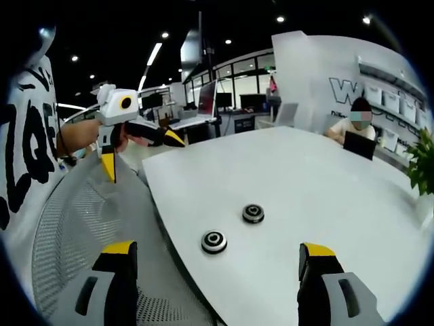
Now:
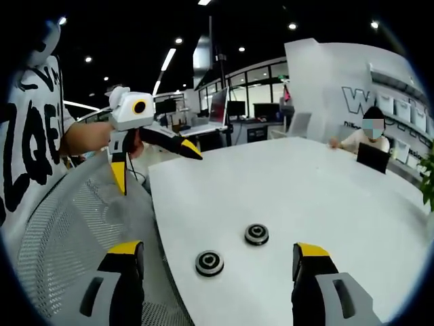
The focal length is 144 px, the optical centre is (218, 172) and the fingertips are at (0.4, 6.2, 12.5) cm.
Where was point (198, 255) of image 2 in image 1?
[203, 235]
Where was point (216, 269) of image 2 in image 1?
[221, 246]
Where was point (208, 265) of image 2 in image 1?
[213, 242]
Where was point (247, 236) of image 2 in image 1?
[245, 214]
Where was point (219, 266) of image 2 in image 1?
[223, 243]
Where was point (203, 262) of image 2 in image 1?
[208, 240]
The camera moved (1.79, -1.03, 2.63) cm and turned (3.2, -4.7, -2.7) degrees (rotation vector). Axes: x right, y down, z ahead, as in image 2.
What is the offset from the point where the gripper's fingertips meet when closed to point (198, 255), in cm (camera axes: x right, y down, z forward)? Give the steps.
Match in image 1: (203, 235)
Lens distortion: too large to triangulate
Depth ≈ 19.4 cm
Right of the camera ≈ -3.1 cm
Down from the camera ≈ 12.7 cm
Offset = (right, down, depth) − fingertips = (-3.1, 12.7, 19.4) − (0.4, 6.2, 12.5) = (-3.5, 6.5, 6.9) cm
Would closing now pinch that exact spot? no
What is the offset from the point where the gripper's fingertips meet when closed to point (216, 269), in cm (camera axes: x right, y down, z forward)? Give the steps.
Match in image 1: (221, 246)
Lens distortion: large, but it has little effect on this depth
With the camera's turn undone = (221, 246) rotated by (-3.2, 4.7, 2.7) degrees = (229, 257)
Disparity in x = 229 − 216 = 13 px
Pixels from centre = 229 − 218 = 11 px
Depth = (focal length × move right − pixels from centre × move ahead) ÷ disparity = (144 × 1.79 − 11 × 2.63) ÷ 13 = (257.76 − 28.93) ÷ 13 = 228.83 ÷ 13 = 17.6 cm
Right of the camera ≈ -0.2 cm
Down from the camera ≈ 14.0 cm
Offset = (right, down, depth) − fingertips = (-0.2, 14.0, 17.6) − (0.4, 6.2, 12.5) = (-0.6, 7.8, 5.1) cm
Would closing now pinch that exact spot? no
